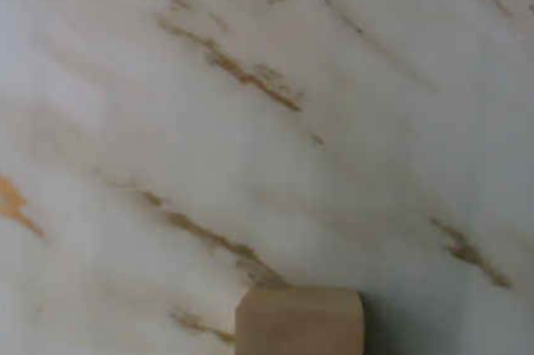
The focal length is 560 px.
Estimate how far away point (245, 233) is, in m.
0.313
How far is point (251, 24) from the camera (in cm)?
30.4
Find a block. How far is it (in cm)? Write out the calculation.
Position in the image: (299, 331)
Edge pixels: (235, 339), (363, 339)
Size in the image = 363 − 235 = 128 px
Real size ≈ 5.8 cm
Distance = focal length × real size ÷ size in the image = 560 × 5.8 ÷ 128 = 25.4 cm
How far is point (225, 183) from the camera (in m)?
0.311
